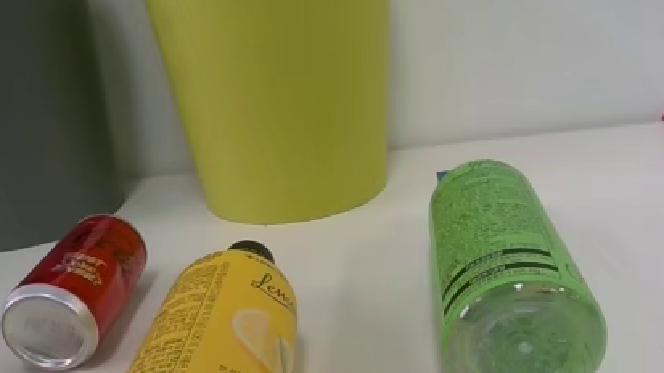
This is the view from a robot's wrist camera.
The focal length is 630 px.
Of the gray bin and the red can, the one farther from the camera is the gray bin.
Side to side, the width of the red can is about five centimetres.
